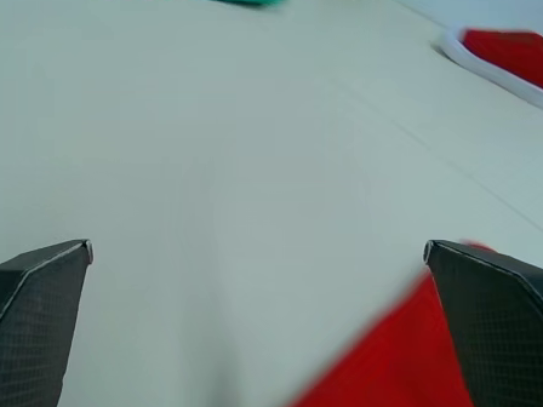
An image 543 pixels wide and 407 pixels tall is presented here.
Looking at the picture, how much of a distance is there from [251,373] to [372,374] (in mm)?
44

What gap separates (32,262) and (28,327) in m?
0.012

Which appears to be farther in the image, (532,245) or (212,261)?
(532,245)

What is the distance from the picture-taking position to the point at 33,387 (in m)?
0.069

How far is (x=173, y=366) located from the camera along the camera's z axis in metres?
0.150

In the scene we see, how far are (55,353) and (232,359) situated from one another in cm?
8.8

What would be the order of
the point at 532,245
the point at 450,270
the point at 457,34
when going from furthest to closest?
the point at 457,34, the point at 532,245, the point at 450,270

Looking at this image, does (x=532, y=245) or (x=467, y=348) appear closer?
(x=467, y=348)

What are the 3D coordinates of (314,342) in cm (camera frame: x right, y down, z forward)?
(1.5, 5.0, 17.4)

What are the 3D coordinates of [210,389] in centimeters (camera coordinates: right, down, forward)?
(-1.9, 5.8, 14.7)

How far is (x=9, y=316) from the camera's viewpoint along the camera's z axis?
0.205 ft

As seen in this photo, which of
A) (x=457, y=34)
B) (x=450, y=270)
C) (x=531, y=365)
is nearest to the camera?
(x=531, y=365)

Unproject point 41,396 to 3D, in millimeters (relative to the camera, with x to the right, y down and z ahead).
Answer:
(-36, 31, 72)

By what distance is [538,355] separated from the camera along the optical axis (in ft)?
0.222

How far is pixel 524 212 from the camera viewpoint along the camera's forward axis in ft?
1.021

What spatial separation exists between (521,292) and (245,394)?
3.97 inches

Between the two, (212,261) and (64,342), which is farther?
(212,261)

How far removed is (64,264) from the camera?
8.6cm

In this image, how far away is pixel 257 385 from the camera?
153 mm

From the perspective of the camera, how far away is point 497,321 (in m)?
0.078

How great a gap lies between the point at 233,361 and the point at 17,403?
3.95 inches

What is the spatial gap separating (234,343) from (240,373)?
12 mm

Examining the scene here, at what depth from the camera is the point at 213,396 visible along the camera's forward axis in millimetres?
145
